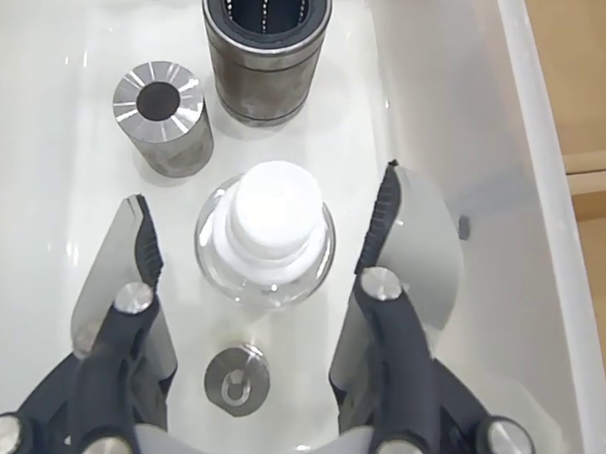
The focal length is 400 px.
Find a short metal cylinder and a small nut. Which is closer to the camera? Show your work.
Short metal cylinder: at (162, 118), depth ≈ 16.3 cm
Small nut: at (235, 381), depth ≈ 14.0 cm
Comparison: 14.0 < 16.3
Answer: small nut
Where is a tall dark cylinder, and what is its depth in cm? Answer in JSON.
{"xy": [266, 40], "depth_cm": 15.1}
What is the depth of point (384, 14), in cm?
22.8
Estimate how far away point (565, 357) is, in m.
0.104
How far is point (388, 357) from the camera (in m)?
0.073
